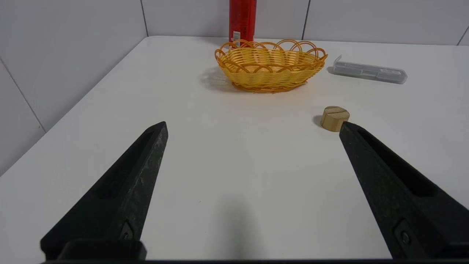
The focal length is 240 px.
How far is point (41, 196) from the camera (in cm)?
22.2
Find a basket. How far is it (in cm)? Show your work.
Location: (280, 74)
Edge pixels: (219, 66), (323, 65)
Apparent size = √((323 − 219)² + (66 − 65)²) = 104 px
True size ≈ 16.3 cm
Distance = focal length × true size / apparent size = 240 × 16.3 / 104 = 37.6 cm
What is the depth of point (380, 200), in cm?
9.0
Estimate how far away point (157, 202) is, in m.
0.219
